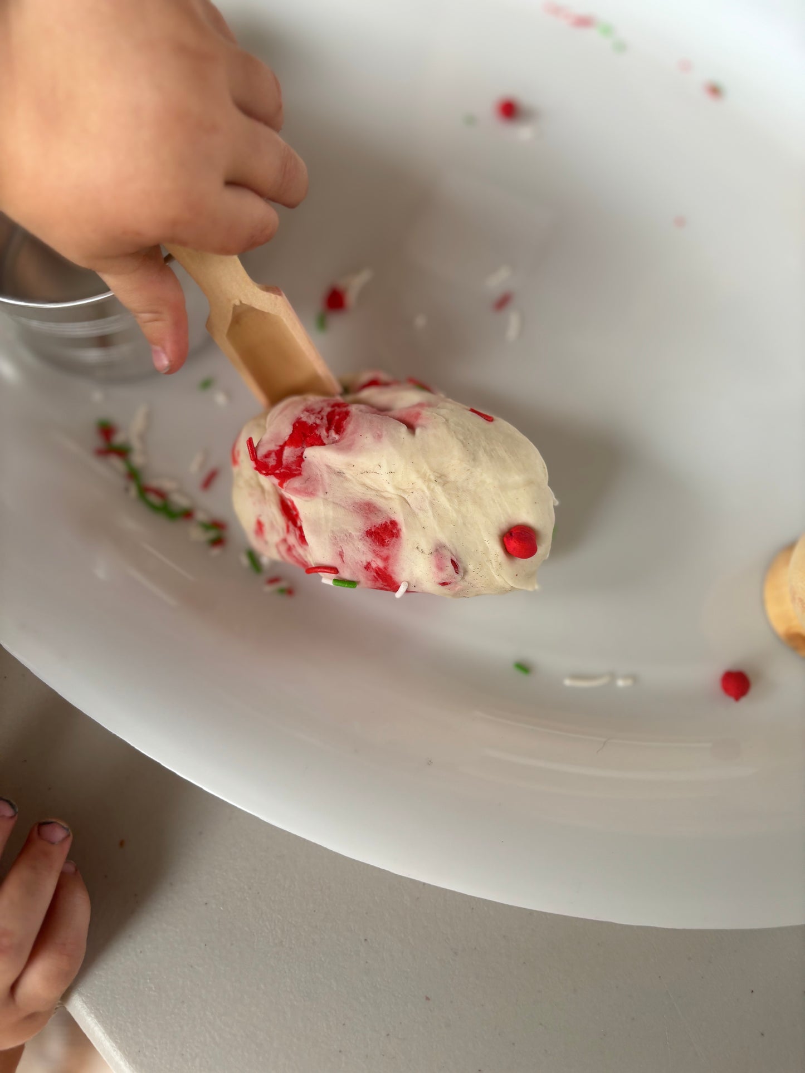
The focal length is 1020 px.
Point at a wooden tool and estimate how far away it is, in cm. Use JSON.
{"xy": [258, 329], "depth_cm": 24.8}
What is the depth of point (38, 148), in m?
0.20
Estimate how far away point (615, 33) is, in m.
0.29
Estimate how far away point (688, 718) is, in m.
0.27
